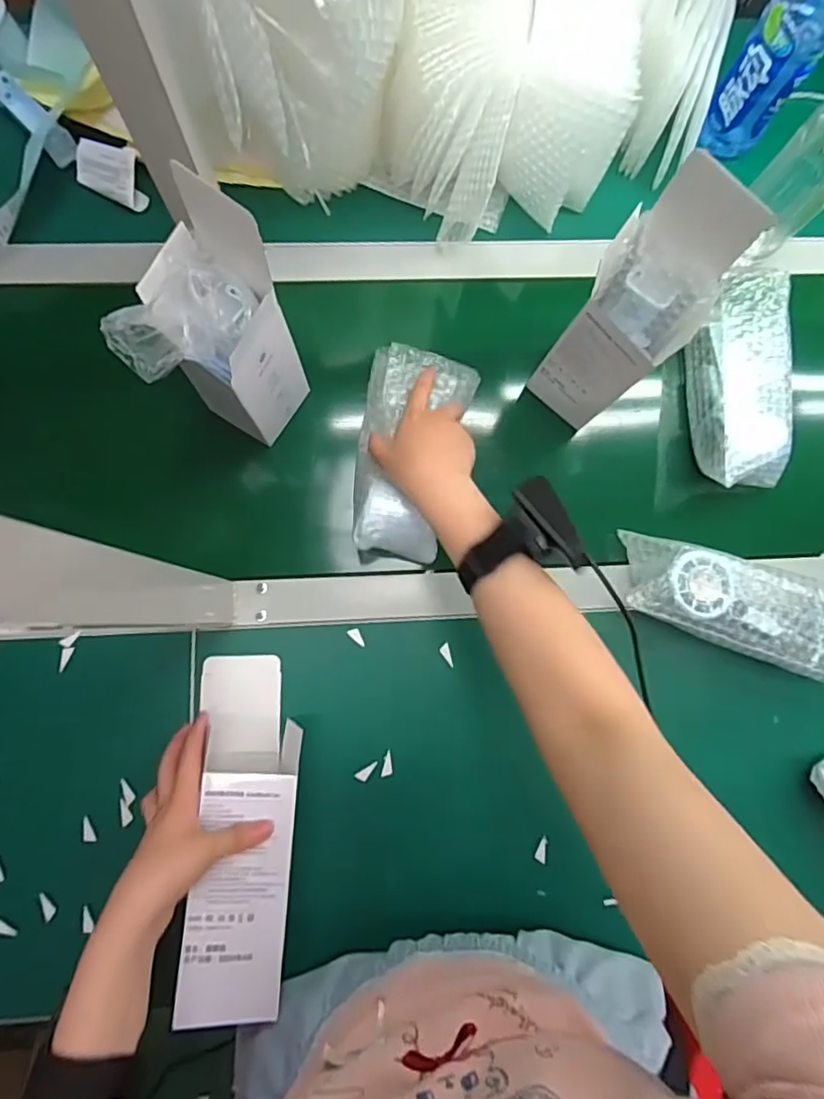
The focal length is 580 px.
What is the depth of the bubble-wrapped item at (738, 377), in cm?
56.0
